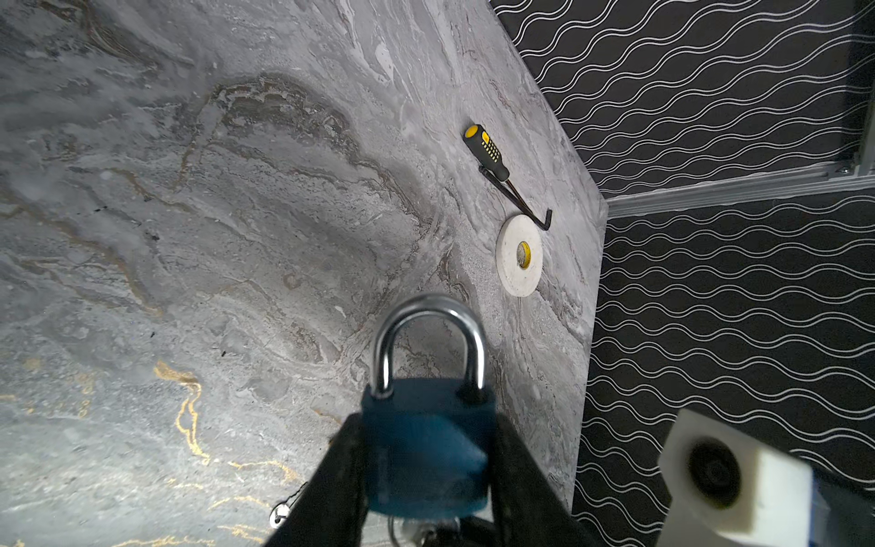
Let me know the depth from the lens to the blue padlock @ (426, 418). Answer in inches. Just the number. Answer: 3.2
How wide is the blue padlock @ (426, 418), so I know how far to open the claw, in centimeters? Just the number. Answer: 3.6
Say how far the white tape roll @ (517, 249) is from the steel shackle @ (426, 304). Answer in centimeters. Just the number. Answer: 41.9
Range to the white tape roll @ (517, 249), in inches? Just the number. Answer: 18.8
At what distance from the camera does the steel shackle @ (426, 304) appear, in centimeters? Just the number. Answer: 8.2
